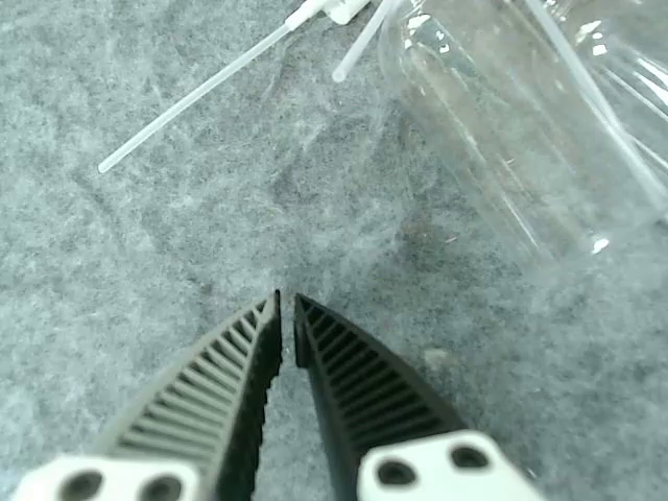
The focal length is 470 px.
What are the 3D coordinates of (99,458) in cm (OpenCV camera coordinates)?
(-3.7, 3.2, 7.5)

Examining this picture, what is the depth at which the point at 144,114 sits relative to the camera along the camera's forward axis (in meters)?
0.159

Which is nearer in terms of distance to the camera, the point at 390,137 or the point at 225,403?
the point at 225,403

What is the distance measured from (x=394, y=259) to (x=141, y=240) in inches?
3.15

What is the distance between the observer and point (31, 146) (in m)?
0.159

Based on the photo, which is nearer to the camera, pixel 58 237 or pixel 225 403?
pixel 225 403

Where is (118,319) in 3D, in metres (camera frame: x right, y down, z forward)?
(-0.066, 0.020, 0.146)

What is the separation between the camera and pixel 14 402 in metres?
0.143

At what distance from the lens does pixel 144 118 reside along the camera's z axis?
15.8 cm

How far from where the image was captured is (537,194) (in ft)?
0.475

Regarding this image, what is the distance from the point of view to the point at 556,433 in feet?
0.430

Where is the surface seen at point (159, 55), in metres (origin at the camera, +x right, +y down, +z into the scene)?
(-0.060, -0.069, 0.163)

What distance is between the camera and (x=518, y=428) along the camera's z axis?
132mm

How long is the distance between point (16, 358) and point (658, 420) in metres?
0.189

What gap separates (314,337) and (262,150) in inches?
2.72

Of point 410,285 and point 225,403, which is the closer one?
point 225,403

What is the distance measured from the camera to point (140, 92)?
0.161m

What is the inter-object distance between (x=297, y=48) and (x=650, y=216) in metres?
0.123

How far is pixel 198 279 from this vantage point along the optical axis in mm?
146

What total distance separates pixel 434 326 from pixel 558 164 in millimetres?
64

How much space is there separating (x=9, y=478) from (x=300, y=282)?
104 mm
